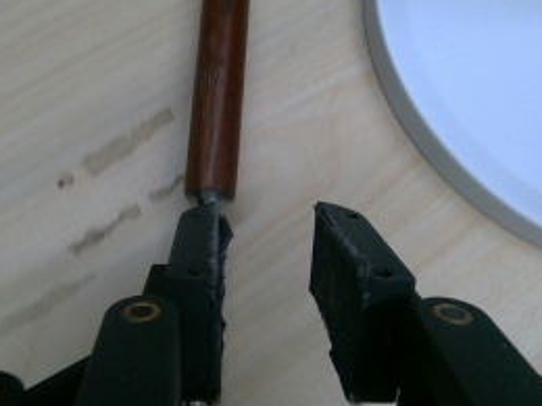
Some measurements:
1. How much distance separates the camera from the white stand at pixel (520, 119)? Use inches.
7
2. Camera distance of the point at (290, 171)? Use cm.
17
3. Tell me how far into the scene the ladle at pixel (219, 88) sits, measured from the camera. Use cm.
16
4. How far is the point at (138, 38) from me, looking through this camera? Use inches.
7
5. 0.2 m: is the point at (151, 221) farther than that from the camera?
Nope.
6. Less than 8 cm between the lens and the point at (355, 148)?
Nope.
